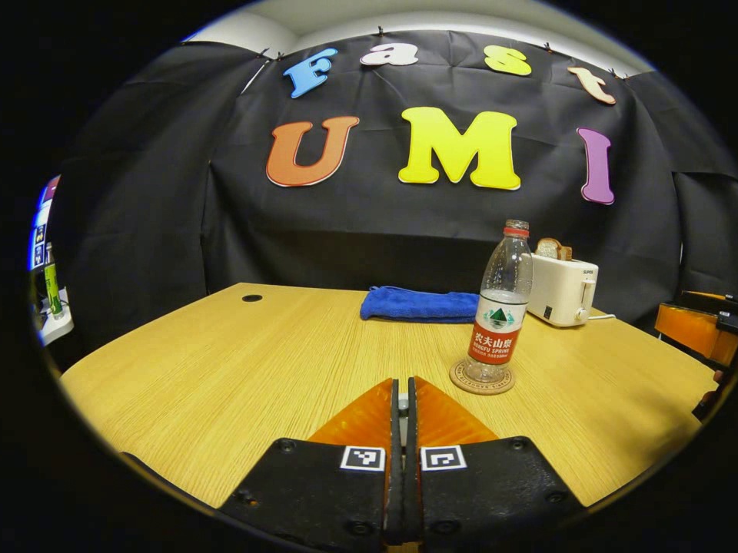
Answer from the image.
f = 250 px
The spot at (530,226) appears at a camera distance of 21.3 inches.
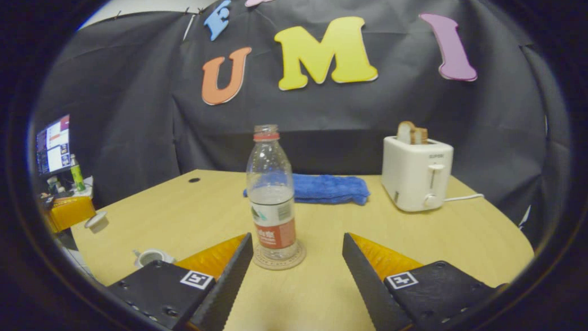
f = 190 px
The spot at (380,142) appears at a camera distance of 21.2 inches.
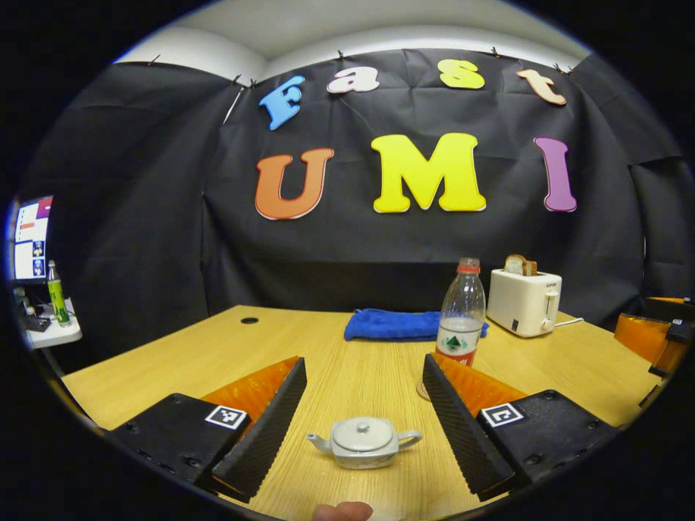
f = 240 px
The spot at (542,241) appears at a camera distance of 20.8 inches.
